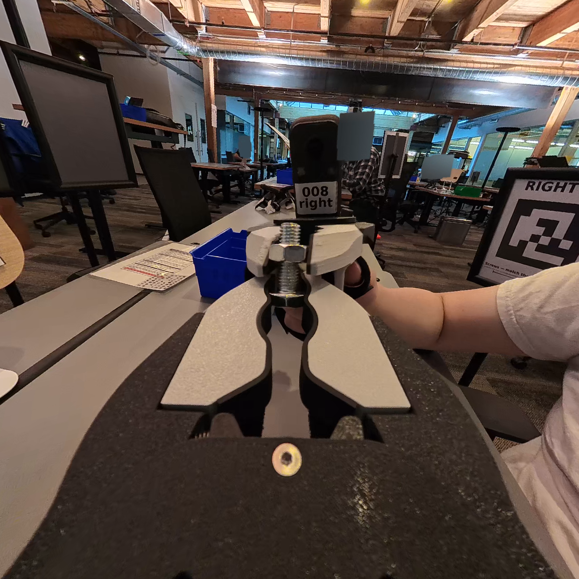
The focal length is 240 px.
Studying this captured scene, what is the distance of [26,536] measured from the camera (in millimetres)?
189

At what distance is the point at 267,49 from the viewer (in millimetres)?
4566

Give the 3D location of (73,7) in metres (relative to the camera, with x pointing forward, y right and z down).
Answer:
(3.776, -3.363, -4.385)

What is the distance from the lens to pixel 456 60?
14.493ft

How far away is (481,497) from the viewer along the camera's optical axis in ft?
0.158

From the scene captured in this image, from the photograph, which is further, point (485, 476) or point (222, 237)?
point (222, 237)

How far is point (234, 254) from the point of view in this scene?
26.47 inches

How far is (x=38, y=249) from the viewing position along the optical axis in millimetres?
2332

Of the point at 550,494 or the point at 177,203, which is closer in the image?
the point at 550,494

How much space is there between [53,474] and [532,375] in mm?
2095

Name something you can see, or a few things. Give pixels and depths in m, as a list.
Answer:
- bolt [287, 277]: 0.115 m
- table [64, 362]: 0.335 m

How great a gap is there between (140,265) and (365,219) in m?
1.959

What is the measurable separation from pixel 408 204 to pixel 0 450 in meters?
5.031

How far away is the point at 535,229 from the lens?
23.17 inches

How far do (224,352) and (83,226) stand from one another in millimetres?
2148

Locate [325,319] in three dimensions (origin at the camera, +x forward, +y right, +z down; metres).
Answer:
(0.093, 0.014, 0.011)

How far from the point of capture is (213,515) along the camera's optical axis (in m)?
0.042

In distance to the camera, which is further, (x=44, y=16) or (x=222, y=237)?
(x=44, y=16)
